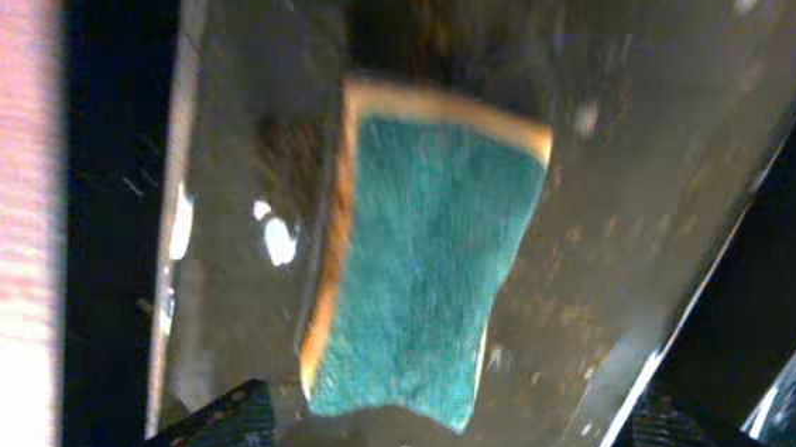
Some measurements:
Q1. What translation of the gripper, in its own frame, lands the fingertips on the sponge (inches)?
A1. left 0.4 inches / up 0.4 inches / forward 1.3 inches

